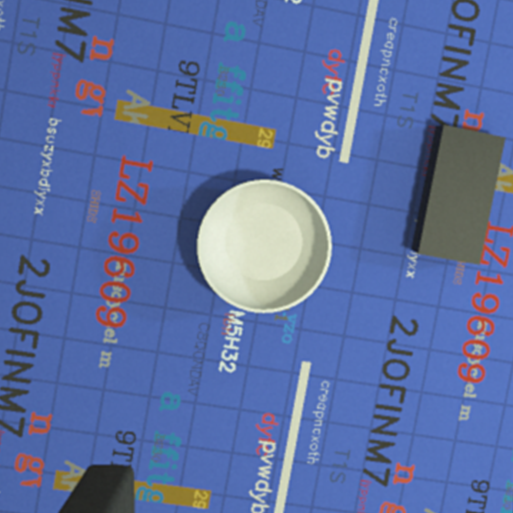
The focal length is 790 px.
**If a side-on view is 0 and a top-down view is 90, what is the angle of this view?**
82°.

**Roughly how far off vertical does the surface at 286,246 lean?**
90°.

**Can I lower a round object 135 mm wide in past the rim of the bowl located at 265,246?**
No.

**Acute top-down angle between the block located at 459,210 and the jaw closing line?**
79°.

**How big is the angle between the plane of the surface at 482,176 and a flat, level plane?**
0°.

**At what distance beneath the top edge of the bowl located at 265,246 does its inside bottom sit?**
25 mm.

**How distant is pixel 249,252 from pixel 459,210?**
137 mm.

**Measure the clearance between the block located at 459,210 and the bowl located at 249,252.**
57 mm.

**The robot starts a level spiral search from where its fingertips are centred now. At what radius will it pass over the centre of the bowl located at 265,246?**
9 mm.

